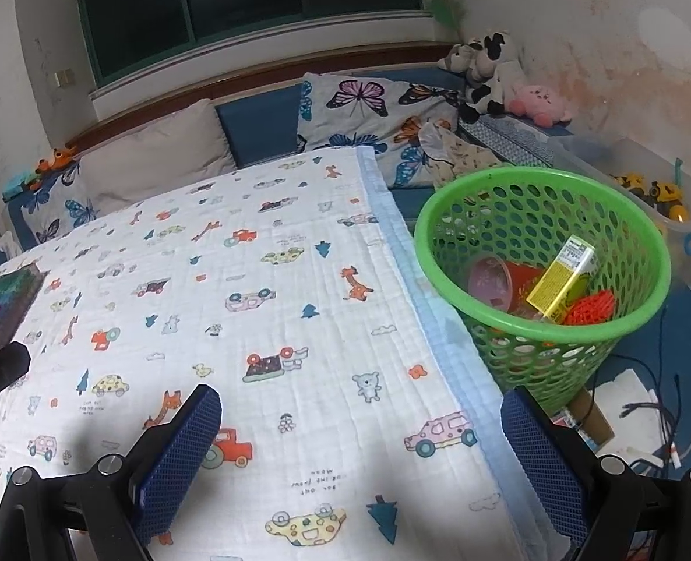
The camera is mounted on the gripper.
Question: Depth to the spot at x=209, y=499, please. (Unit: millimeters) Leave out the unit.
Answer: 199

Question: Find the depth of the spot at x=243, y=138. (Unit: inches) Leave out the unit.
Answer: 49.8

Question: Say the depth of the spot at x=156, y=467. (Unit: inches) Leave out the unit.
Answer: 2.7

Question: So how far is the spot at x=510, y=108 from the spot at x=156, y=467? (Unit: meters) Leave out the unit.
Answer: 1.331

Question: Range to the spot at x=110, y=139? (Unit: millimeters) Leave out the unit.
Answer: 1363

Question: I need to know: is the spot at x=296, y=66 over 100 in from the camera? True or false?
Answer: False.

